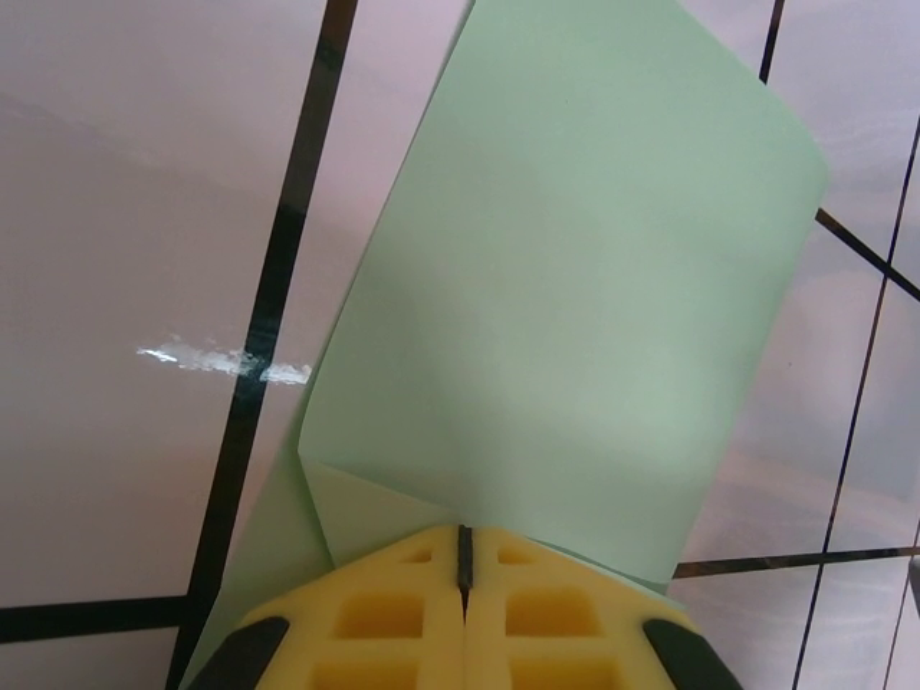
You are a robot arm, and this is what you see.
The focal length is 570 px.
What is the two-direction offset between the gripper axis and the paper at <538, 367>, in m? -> right 0.013 m / up 0.024 m
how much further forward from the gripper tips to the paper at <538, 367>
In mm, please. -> about 21 mm
